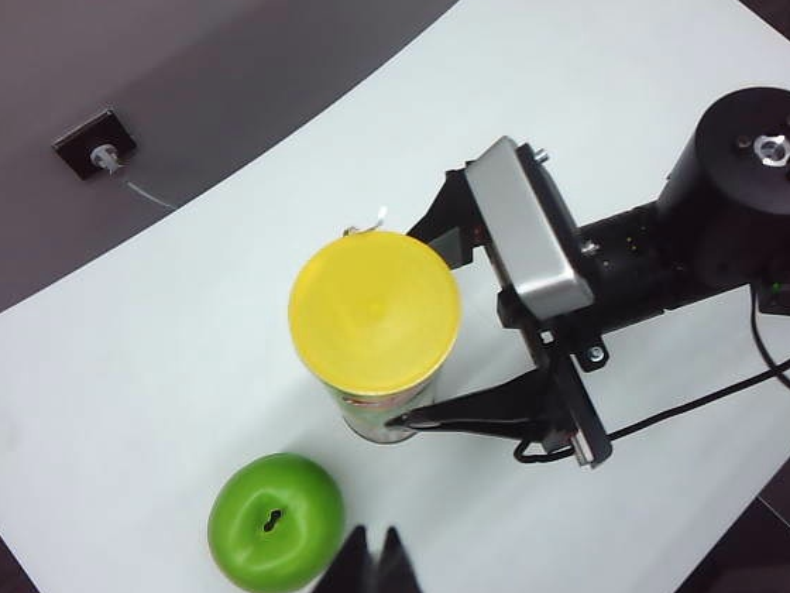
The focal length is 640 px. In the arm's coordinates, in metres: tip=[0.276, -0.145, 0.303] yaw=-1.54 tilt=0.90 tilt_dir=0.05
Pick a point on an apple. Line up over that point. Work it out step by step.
Apple: at (275, 523)
Going straight down, the gripper lands at: (432, 562)
Offset right in the picture ≈ -0.089 m
Offset up in the picture ≈ 0.019 m
Picture right, in the arm's axes = (cos(yaw), sin(yaw)) = (cos(-1.54), sin(-1.54)) = (0.031, -1.000)
Picture up, in the arm's axes = (-sin(yaw), cos(yaw)) = (1.000, 0.031)
Move = offset right × picture right + offset up × picture up = -0.089 × (0.031, -1.000) + 0.019 × (1.000, 0.031) = (0.016, 0.090) m
New position = tip + move = (0.276, -0.145) + (0.016, 0.090) = (0.292, -0.055) m
Distance to move = √(0.016² + 0.090²) = 0.091 m
Lined up to begin with (within 0.02 m)? 0.091 ≥ 0.02, so no
